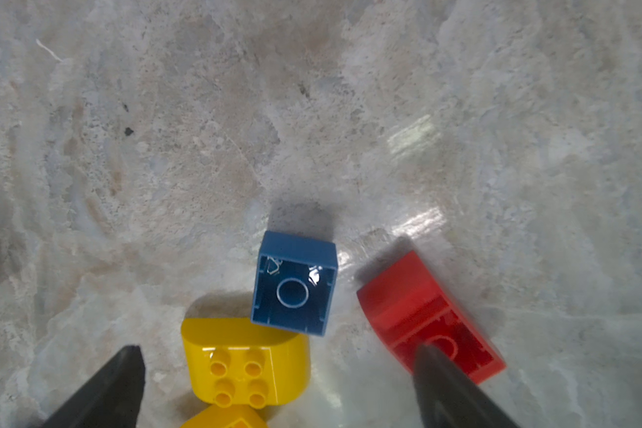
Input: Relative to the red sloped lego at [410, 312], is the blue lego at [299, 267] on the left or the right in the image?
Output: left
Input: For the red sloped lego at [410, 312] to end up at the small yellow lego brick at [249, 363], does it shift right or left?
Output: left
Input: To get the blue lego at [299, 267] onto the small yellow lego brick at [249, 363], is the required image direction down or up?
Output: down
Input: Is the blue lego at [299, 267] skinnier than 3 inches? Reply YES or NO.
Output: YES
